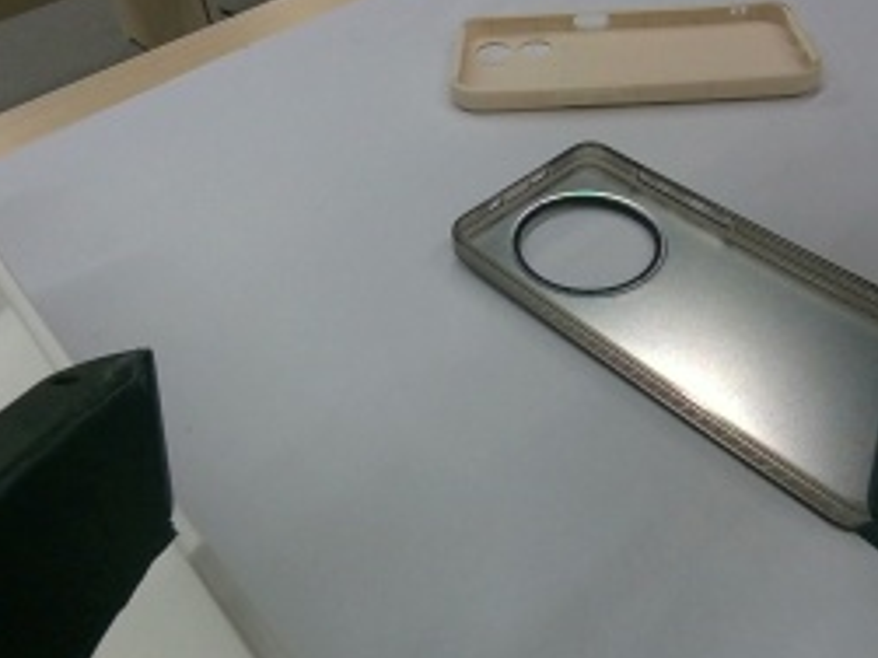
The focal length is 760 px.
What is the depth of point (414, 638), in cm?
18.7
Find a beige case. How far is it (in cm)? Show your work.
Position in the image: (732, 50)
Endpoints: (458, 66), (814, 48)
Size in pixels = √((814 - 458)² + (66 - 48)²) = 356 px
Actual size ≈ 17.1 cm
Distance from the camera = focal length · actual size / size in pixels = 760 · 17.1 / 356 = 36.5 cm
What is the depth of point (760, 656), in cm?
17.7
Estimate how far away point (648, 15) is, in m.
0.396
